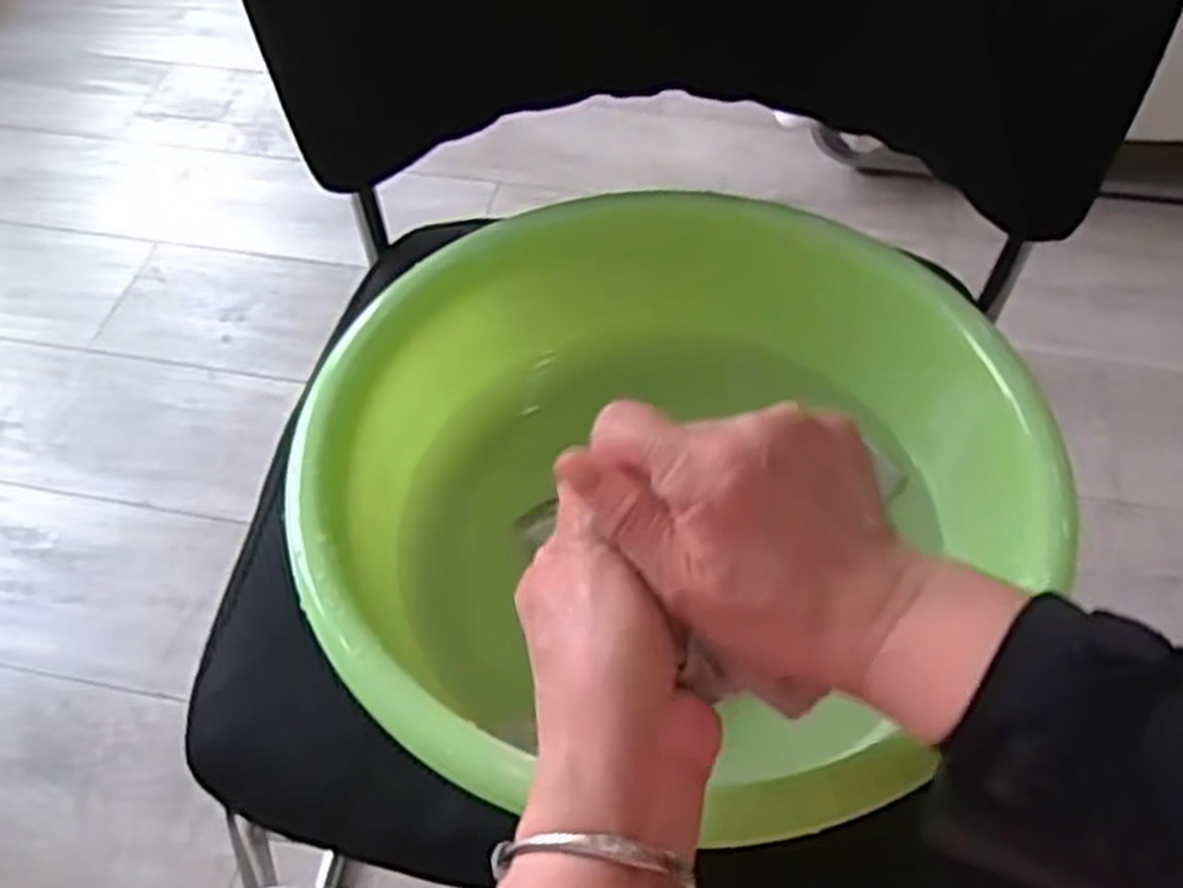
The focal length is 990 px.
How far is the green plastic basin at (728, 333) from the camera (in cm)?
46.9
